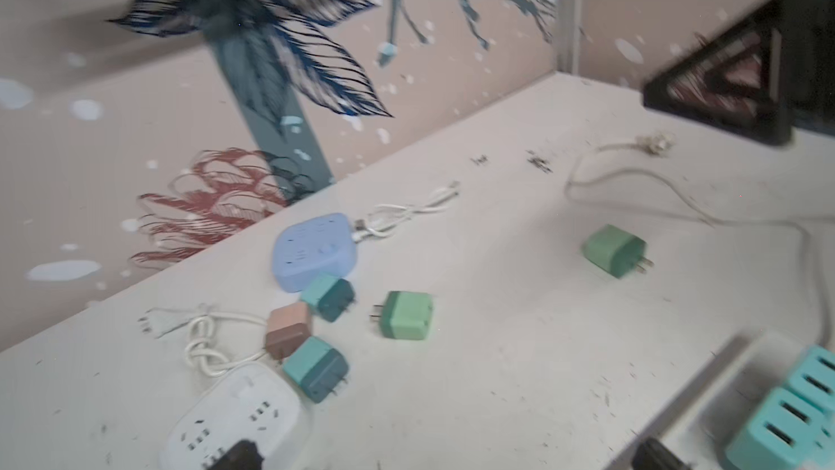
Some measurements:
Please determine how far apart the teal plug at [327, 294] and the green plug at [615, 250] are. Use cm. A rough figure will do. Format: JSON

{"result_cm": 30}

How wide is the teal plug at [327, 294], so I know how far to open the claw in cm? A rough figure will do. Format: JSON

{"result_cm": 5}

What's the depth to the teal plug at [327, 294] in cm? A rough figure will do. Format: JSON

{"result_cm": 41}

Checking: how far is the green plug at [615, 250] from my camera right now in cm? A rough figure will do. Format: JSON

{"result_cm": 39}

